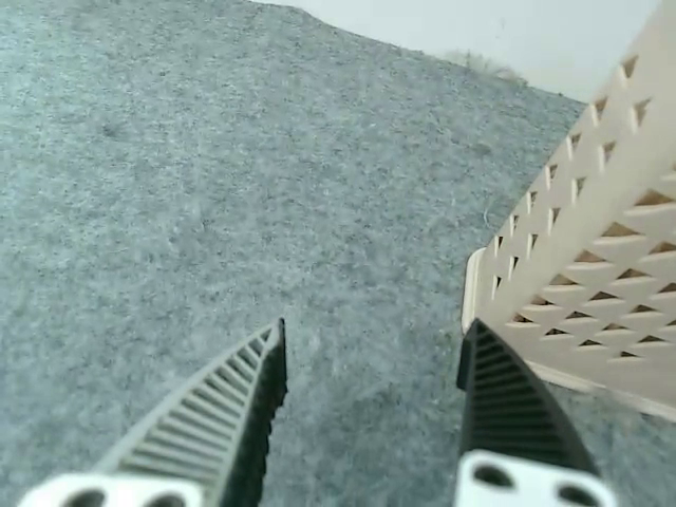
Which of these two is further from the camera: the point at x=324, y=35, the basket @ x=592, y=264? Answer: the point at x=324, y=35
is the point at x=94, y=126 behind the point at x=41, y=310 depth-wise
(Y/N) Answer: Y
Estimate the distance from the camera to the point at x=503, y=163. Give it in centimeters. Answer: around 31.9 cm
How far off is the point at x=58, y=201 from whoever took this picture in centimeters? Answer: around 24.3 cm
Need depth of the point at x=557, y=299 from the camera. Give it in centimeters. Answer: around 18.1 cm
